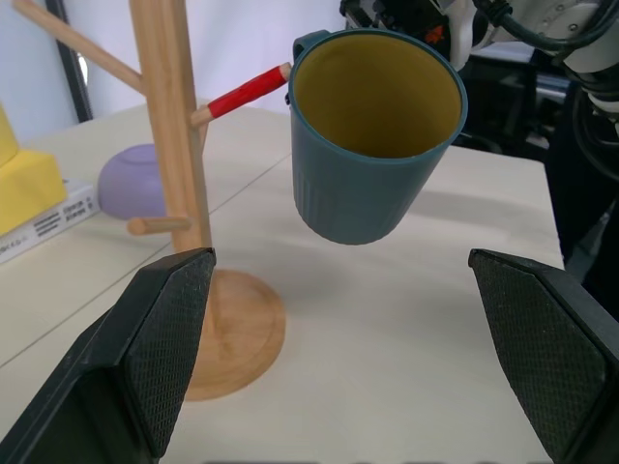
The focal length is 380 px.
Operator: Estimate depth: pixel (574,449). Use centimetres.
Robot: It's 6 cm away.
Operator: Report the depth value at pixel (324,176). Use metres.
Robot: Looks like 0.18 m.
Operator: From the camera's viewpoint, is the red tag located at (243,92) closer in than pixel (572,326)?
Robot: no
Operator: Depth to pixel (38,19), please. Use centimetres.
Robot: It's about 18 cm away.
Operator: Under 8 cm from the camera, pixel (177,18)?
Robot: no
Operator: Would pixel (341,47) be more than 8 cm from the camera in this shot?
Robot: yes
